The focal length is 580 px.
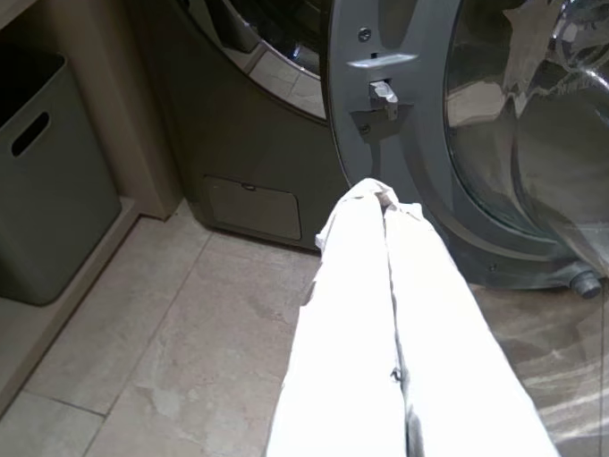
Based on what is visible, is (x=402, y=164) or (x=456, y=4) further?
(x=402, y=164)

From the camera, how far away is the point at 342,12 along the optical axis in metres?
0.34

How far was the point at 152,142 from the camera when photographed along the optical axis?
1026mm

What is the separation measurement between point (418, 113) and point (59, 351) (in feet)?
2.63

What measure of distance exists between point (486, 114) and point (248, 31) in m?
0.42

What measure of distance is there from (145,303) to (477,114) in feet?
2.50

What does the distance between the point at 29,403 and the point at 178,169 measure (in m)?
0.44

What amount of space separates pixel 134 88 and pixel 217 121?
164mm

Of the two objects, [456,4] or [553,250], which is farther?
[553,250]

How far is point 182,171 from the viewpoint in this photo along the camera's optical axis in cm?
102.2

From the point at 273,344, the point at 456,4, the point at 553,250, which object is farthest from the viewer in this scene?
the point at 273,344

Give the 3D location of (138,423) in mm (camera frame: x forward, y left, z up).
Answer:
(874, 248, -291)

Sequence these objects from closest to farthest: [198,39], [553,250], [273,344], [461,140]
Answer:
1. [461,140]
2. [553,250]
3. [198,39]
4. [273,344]

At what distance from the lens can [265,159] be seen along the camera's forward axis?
2.963ft

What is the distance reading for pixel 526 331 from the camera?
916mm

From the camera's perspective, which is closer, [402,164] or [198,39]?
[402,164]

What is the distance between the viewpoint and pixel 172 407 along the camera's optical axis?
34.91 inches

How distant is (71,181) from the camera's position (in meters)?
0.93

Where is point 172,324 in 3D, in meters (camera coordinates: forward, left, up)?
(0.987, 0.222, -0.160)

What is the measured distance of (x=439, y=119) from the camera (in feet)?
1.29

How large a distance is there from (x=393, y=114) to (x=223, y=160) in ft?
2.03

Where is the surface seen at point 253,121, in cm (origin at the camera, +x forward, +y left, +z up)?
(85.3, 7.4, 15.5)

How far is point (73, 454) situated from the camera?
0.85m
